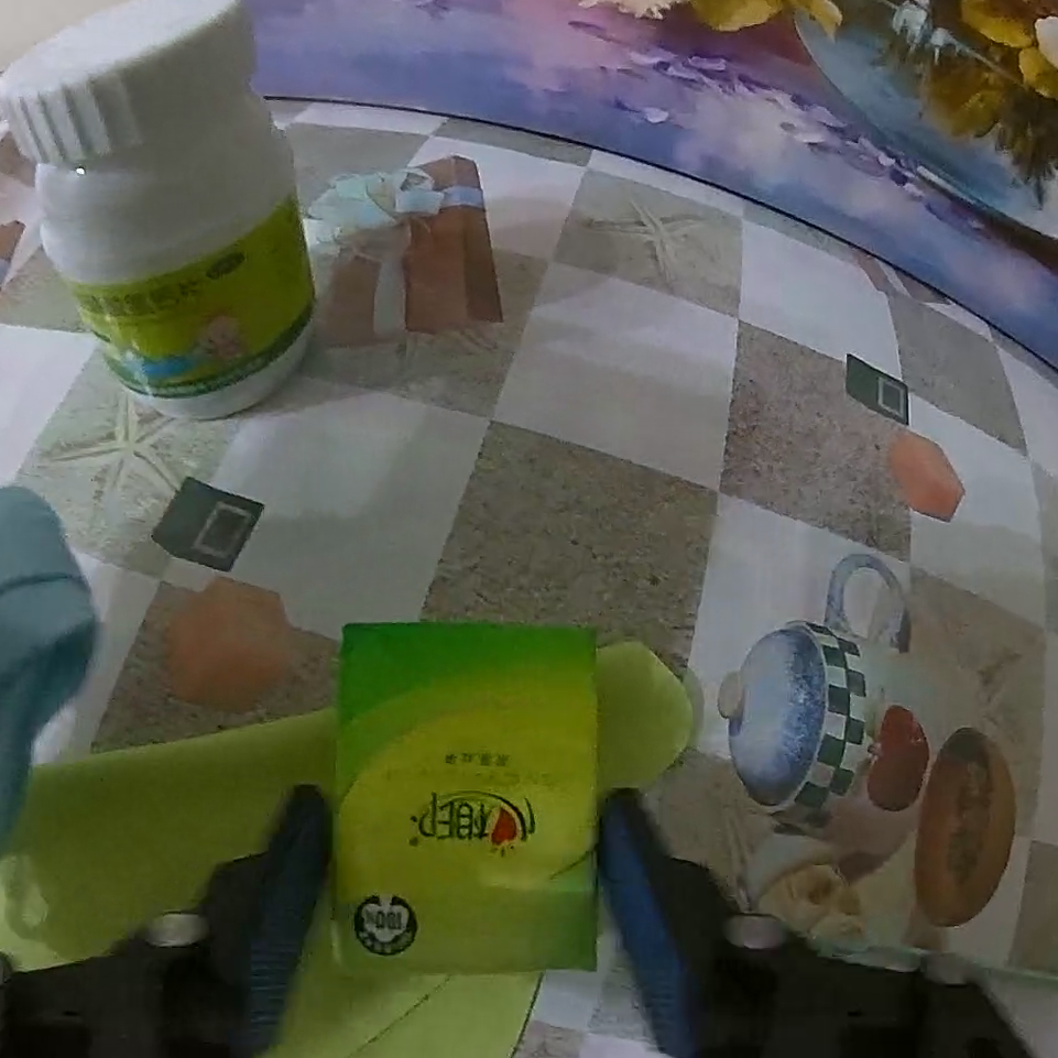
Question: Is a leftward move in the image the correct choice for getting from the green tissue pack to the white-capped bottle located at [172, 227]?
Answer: Yes

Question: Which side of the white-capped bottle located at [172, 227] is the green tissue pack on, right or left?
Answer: Right

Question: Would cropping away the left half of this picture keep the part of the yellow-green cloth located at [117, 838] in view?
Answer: No

